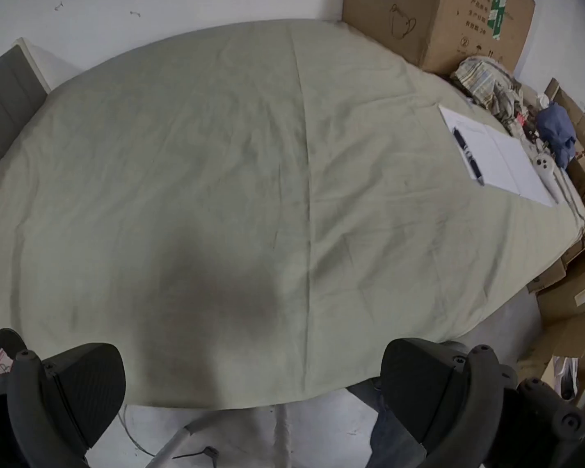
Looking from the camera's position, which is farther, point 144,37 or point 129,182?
point 144,37

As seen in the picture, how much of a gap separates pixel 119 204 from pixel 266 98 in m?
0.30

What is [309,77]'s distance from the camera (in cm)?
41.6

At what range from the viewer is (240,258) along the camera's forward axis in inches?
9.04

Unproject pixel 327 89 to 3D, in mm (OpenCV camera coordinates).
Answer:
(77, -276, 393)

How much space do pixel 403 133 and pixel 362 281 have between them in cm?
27.0

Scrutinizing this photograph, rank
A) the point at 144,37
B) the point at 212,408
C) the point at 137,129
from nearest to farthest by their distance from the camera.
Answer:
the point at 212,408 → the point at 137,129 → the point at 144,37

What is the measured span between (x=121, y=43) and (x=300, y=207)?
1.16 metres

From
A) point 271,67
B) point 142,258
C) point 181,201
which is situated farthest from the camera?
point 271,67

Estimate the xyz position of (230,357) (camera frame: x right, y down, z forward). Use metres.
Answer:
(-0.052, 0.111, 0.186)

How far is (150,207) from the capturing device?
0.25 metres

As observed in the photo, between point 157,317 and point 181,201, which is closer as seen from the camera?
point 157,317

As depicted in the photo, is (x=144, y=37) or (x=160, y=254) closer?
(x=160, y=254)

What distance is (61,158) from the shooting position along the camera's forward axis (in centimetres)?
29.9

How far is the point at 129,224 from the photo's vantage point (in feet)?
0.79

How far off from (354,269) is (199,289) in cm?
15.6

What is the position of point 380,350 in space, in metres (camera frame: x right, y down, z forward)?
(0.086, 0.108, 0.196)

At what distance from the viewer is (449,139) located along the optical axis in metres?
0.35

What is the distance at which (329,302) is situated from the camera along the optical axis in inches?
8.45

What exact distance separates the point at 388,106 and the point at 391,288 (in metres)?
0.34

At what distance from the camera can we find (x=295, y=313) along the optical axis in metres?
0.21

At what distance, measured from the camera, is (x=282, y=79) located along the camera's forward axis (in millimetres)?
407

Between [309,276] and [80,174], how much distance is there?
40.5 centimetres
